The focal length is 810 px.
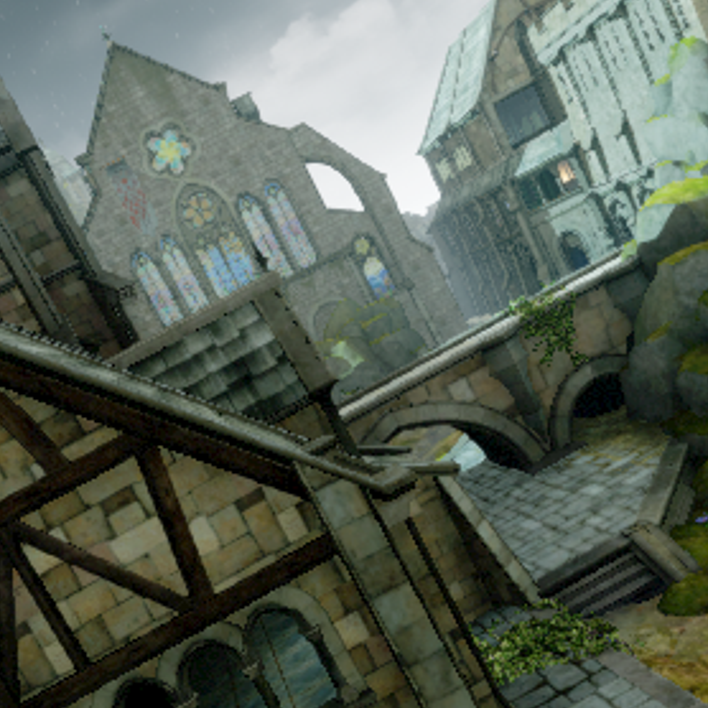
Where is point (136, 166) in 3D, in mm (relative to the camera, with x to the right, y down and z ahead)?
(-15946, -13107, 59370)

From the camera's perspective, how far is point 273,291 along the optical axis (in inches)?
857

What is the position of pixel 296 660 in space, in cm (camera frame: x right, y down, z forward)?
(-101, 530, 1340)

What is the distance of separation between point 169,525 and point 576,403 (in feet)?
84.4

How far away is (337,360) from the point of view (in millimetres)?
57634

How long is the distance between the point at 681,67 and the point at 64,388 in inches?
1677

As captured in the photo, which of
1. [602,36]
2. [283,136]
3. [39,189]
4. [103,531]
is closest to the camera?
[103,531]

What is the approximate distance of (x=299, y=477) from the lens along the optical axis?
10.2m

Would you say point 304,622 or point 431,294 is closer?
point 304,622

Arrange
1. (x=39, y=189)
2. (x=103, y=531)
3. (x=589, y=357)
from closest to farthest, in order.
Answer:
(x=103, y=531), (x=39, y=189), (x=589, y=357)

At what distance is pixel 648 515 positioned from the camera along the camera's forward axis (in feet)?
73.4

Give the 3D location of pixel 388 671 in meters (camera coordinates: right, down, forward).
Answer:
(0.44, 4.31, 10.65)

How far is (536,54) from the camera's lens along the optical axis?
5664 cm

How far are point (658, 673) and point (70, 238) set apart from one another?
823 inches

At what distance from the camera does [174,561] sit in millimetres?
10008

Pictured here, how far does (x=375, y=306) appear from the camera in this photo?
199 ft

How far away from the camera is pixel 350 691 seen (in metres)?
10.5

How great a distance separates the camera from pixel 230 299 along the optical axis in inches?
849

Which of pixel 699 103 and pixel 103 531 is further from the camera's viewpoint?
pixel 699 103

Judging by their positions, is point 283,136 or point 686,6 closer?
point 686,6

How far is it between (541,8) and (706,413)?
4333 centimetres

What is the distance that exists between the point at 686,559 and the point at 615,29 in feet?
122

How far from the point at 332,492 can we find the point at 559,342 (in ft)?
70.4
